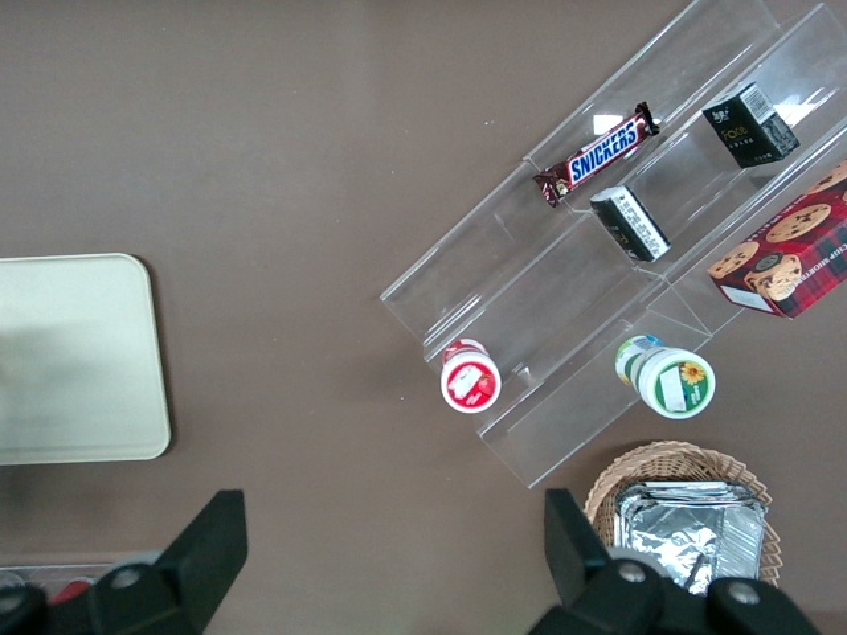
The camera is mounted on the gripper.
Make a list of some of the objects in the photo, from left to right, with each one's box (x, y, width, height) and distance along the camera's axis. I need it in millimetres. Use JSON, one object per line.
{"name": "clear plastic tray", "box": [382, 1, 465, 485], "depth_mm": 628}
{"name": "white red cup", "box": [441, 339, 61, 75], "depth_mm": 447}
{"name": "chocolate candy bar", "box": [533, 102, 126, 106], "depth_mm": 519}
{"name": "wicker basket", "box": [585, 442, 197, 144], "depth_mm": 641}
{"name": "chocolate candy bar", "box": [590, 187, 80, 75], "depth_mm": 439}
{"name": "white green container", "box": [615, 335, 101, 84], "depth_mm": 378}

